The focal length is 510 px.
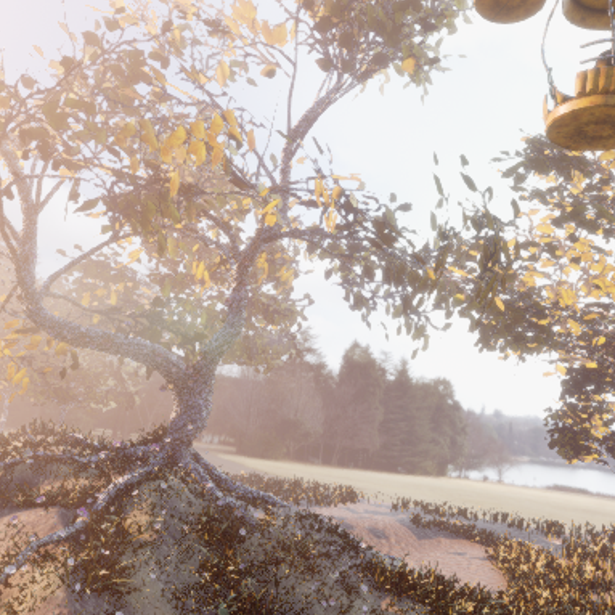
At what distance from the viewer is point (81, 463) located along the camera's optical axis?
21.4 m

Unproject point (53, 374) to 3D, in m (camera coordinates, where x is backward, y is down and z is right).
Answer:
(-50.13, 6.81, -24.50)

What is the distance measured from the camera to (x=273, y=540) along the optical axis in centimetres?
1765

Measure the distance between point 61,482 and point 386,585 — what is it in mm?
13176

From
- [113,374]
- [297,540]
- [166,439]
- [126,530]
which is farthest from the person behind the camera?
[113,374]

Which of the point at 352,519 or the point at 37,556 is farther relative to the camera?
the point at 352,519

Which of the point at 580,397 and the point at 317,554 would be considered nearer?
the point at 317,554

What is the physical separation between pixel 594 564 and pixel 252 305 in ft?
111

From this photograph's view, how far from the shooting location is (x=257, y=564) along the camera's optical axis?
56.9ft

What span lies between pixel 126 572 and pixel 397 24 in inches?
977

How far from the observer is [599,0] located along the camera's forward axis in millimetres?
9087

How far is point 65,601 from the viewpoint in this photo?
45.7ft

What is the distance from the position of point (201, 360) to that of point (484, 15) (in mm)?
17517

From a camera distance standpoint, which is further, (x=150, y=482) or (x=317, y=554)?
(x=150, y=482)

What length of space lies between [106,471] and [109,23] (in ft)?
58.7

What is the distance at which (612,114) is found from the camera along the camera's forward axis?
7.88 meters

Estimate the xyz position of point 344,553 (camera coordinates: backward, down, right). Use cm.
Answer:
(-1947, 976, 147)

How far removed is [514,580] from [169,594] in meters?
17.7

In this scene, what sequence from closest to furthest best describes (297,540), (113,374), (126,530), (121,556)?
(121,556)
(126,530)
(297,540)
(113,374)

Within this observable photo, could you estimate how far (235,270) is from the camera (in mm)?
25699

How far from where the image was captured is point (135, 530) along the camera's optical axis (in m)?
17.6

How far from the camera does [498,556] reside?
28.6m

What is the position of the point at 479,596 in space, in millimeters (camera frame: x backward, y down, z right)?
(-19060, 11397, 6746)
